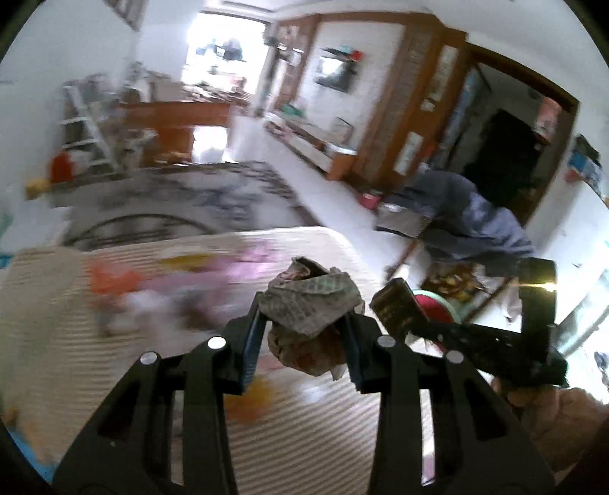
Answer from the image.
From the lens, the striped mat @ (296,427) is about 8.9 inches away.
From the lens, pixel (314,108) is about 127.2 inches away.
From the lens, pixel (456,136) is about 82.0 inches away.
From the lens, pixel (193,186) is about 22.3 inches away.
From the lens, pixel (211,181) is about 23.9 inches away.
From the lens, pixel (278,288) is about 4.2 inches away.
